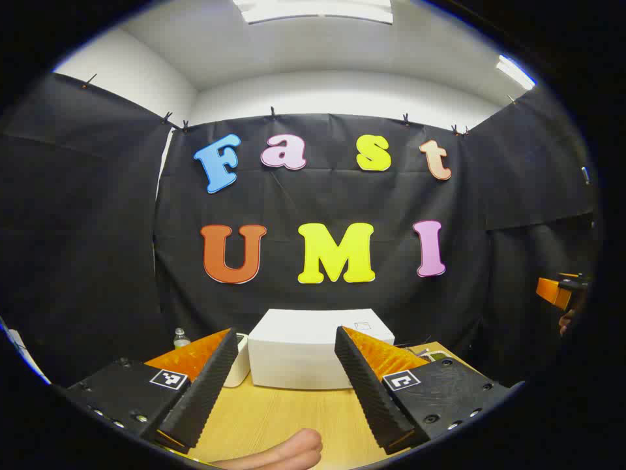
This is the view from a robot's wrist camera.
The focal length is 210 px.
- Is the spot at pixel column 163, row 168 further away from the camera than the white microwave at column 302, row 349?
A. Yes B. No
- A.
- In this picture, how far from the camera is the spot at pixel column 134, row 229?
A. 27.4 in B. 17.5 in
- A.
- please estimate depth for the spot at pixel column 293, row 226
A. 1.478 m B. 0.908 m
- B.
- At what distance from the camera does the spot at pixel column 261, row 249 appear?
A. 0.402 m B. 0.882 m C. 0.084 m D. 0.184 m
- B.
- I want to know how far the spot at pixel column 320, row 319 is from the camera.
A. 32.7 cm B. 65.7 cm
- B.
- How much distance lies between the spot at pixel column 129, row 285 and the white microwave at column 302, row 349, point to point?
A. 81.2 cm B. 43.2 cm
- A.
